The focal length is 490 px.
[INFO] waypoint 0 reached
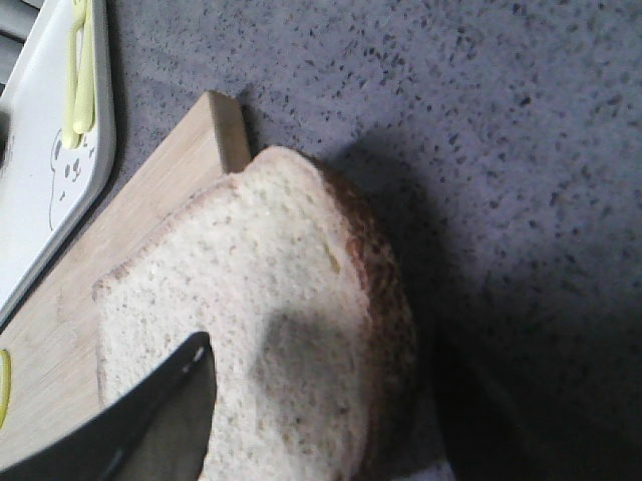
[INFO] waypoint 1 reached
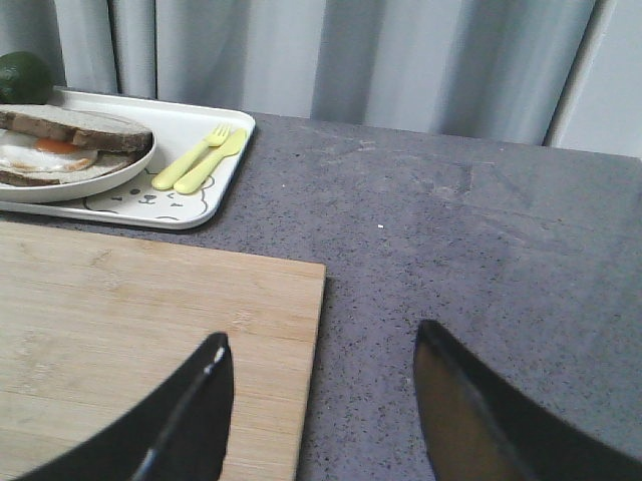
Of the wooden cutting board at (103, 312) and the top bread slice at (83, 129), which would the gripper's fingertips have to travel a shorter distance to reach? wooden cutting board
